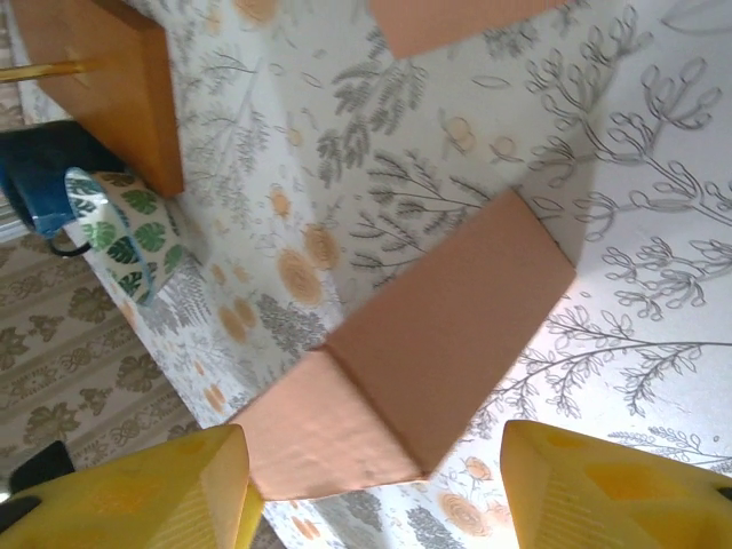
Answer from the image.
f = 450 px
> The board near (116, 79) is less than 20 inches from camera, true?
yes
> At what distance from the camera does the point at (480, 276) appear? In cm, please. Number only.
13.7
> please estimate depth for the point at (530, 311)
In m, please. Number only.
0.143
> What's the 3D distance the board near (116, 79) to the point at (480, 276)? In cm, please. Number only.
29.8
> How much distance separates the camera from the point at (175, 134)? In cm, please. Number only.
31.4
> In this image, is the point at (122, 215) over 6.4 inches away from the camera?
yes
